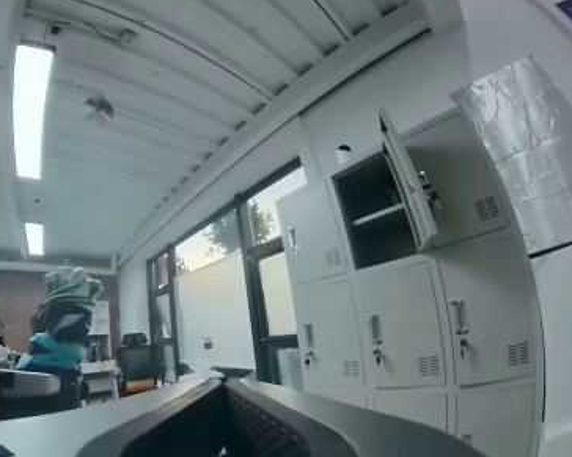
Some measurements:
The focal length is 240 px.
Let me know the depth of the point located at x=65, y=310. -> 0.20 metres
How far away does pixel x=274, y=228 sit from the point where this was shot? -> 2.20 metres
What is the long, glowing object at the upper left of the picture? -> A ceiling light
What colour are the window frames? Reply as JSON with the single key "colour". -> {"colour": "black"}
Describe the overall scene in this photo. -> This is a tilted, wide-angle view of an indoor room that looks like an office or workspace. A bank of pale metal lockers stands on the right with one upper door open, next to a row of windows. Lights hang from a ribbed white ceiling, and a pile of teal fabric and some furniture can be seen at the left.
